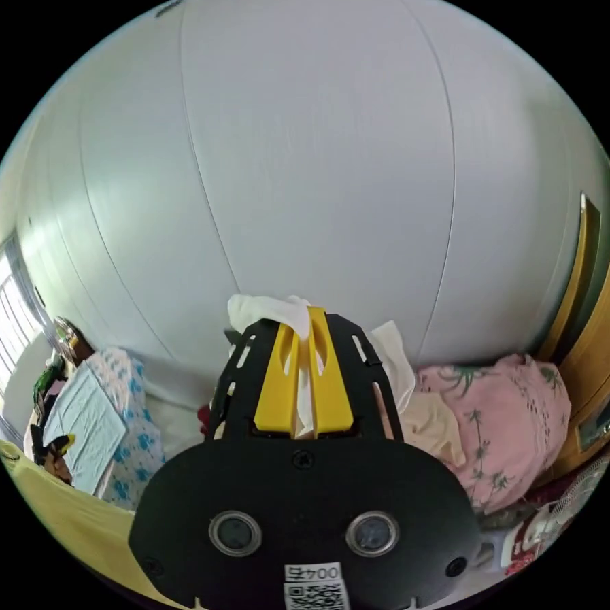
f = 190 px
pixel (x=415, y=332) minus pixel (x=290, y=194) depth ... 203 millimetres
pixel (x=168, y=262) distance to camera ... 461 millimetres
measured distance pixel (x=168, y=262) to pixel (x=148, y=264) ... 92 millimetres
